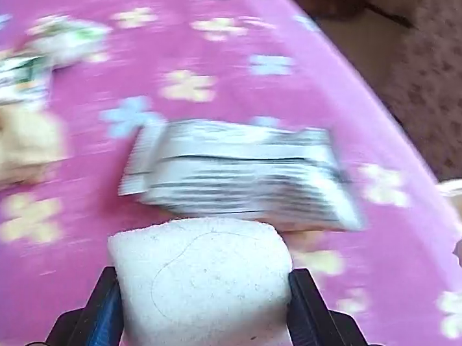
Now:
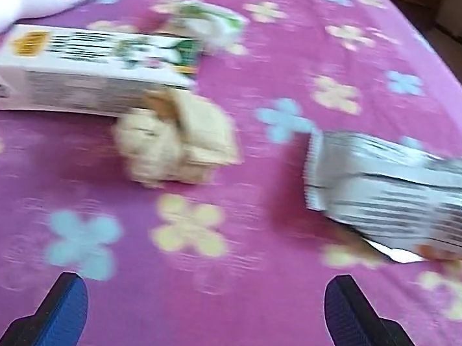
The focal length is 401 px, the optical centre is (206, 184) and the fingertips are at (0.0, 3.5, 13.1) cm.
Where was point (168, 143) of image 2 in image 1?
out of view
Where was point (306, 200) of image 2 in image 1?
[121, 187]
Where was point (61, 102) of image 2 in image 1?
out of view
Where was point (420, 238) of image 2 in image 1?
[250, 212]
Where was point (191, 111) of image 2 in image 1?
[20, 121]
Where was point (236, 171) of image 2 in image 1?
[74, 168]
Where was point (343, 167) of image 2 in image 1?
[161, 153]
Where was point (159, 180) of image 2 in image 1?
out of view
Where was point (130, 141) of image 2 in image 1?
out of view
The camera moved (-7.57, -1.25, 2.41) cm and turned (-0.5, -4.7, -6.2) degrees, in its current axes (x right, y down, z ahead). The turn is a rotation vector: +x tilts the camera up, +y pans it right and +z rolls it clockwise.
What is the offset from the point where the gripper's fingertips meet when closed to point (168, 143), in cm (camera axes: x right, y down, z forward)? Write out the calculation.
In image 1: out of view, so can't triangulate
Depth ≈ 18.3 cm
Right of the camera = (x − centre x) × depth ÷ focal length = (168 − 206) × 18.3 ÷ 401 = -1.7 cm
Down from the camera = (y − centre y) × depth ÷ focal length = (143 − 184) × 18.3 ÷ 401 = -1.9 cm
From the fingertips = (right, down, depth) − fingertips = (-1.7, -1.9, 18.3) − (0.0, 3.5, 13.1) = (-1.7, -5.4, 5.2) cm
Between the fingers? no
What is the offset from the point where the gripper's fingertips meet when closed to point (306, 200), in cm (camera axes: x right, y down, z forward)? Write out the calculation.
In image 1: (121, 187)
Lens distortion: small
With the camera's turn undone = (121, 187) rotated by (0.5, 4.7, 6.2) degrees = (155, 176)
Shift in x = 155 − 306 = -151 px
Pixels from centre = 155 − 206 = -51 px
Depth = (focal length × move right − pixels from centre × move ahead) ÷ shift = (401 × (-7.57) − (-51) × 2.41) ÷ (-151) = (-3035.57 − (-122.91)) ÷ (-151) = -2912.66 ÷ (-151) = 19.3 cm
Right of the camera ≈ 5.0 cm
Down from the camera ≈ 0.8 cm
From the fingertips = (right, down, depth) − fingertips = (5.0, 0.8, 19.3) − (0.0, 3.5, 13.1) = (5.0, -2.7, 6.2) cm
Between the fingers? no
